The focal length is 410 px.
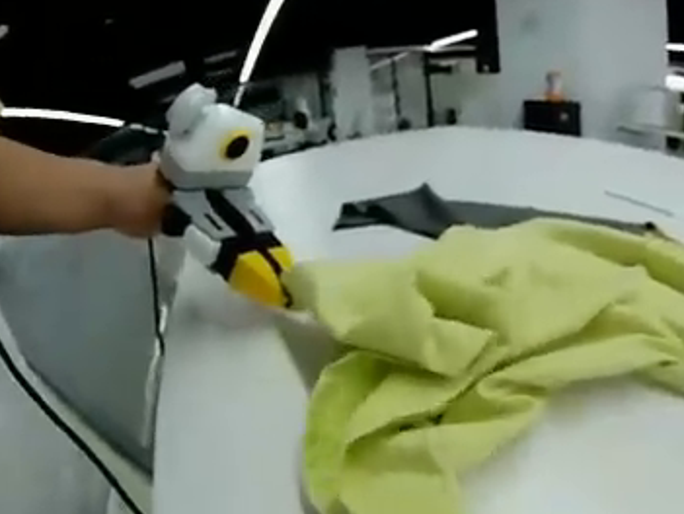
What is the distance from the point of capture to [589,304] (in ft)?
0.65

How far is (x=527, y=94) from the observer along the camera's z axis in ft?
9.63

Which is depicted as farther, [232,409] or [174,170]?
[174,170]

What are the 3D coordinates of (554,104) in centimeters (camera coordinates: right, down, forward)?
(137.7, -117.9, 253.3)

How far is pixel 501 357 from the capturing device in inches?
6.75

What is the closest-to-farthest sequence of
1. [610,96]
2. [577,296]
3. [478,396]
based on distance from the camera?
[478,396] < [577,296] < [610,96]

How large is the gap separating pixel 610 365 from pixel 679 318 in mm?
72

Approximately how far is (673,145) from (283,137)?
179.82 inches

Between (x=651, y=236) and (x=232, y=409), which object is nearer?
(x=232, y=409)

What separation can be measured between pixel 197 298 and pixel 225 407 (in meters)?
0.21

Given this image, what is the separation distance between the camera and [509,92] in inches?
122.54

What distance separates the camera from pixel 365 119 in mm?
5760

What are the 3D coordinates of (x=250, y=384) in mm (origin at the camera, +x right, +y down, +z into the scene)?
(-56, 71, 230)

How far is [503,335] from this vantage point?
183mm

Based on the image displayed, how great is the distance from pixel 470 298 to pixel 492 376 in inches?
2.20

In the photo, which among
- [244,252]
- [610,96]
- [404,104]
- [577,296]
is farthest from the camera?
[404,104]

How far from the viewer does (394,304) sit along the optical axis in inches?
7.80

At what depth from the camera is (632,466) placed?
0.374 ft

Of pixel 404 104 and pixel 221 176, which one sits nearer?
pixel 221 176

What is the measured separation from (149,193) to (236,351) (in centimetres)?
15.7

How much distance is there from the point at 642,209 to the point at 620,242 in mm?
205

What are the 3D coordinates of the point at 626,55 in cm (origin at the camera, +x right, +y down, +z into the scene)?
(191.3, -172.4, 234.8)

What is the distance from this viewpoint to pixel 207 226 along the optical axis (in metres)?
0.30
